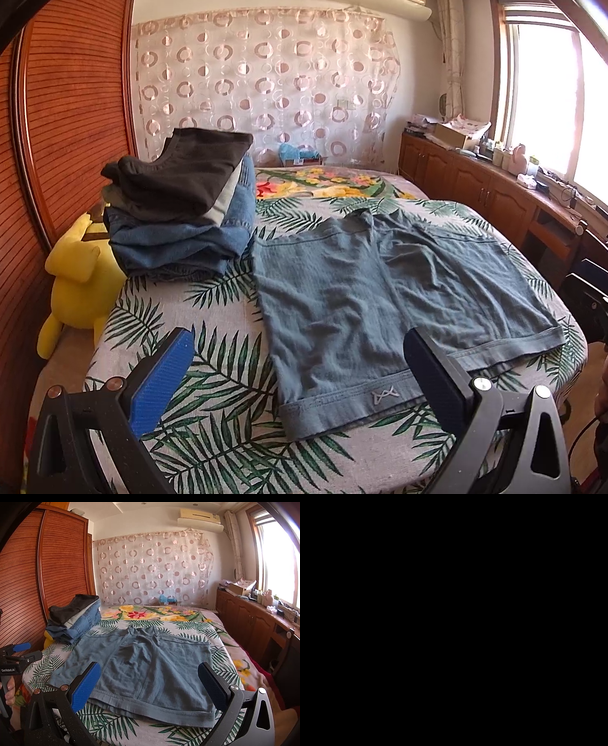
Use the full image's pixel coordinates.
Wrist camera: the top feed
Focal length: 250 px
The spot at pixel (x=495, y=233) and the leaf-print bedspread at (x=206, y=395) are 22.0 inches apart.
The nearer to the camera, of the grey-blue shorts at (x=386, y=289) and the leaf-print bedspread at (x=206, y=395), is the leaf-print bedspread.
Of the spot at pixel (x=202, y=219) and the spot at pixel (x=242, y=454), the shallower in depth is the spot at pixel (x=242, y=454).
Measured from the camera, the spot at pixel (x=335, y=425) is 5.8 inches away.
